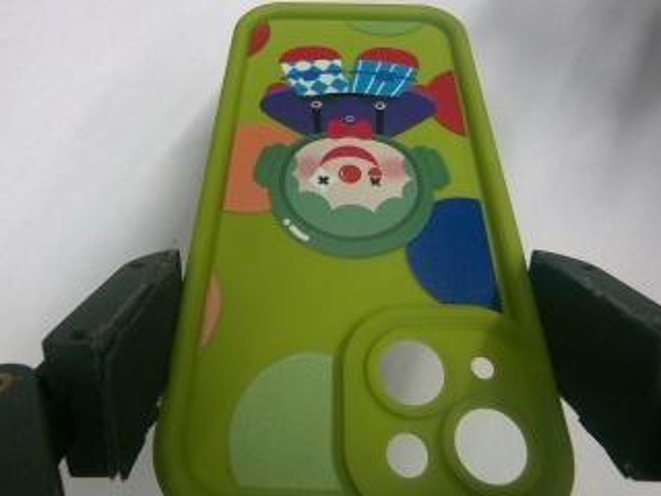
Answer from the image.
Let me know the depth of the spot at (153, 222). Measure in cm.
17.1 cm.
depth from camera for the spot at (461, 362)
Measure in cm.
7.9 cm.
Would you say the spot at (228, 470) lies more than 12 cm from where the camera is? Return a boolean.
False
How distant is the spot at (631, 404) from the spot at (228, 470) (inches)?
2.4 in.
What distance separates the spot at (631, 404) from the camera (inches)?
2.6 in.
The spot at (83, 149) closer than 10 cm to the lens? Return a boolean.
False
